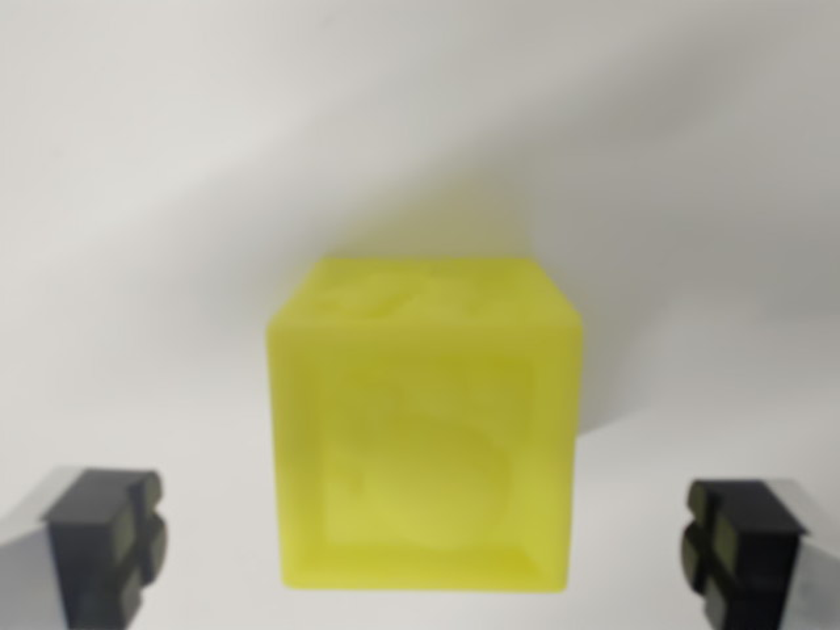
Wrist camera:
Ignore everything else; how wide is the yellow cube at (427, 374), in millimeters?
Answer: 54 mm
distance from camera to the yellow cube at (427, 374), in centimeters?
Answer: 11.7 cm
